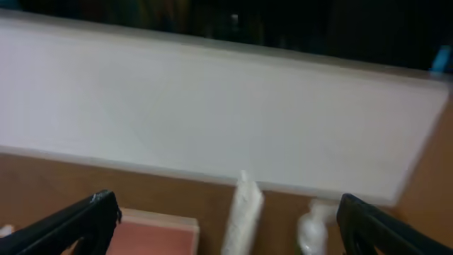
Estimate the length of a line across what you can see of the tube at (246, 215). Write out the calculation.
Actual span ≈ 5.3 cm
Edge pixels: (230, 211), (259, 219)
Span in the image = √((259 - 230)² + (219 - 211)²) = 30 px
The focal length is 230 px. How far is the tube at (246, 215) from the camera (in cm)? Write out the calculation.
Distance from the camera = focal length × actual span / span in the image = 230 × 5.3 / 30 = 40.6 cm
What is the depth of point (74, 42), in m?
0.54
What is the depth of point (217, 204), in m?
0.59
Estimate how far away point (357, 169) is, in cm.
65.4
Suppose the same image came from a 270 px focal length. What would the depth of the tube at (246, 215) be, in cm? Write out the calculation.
Distance from the camera = focal length × actual span / span in the image = 270 × 5.3 / 30 = 47.7 cm
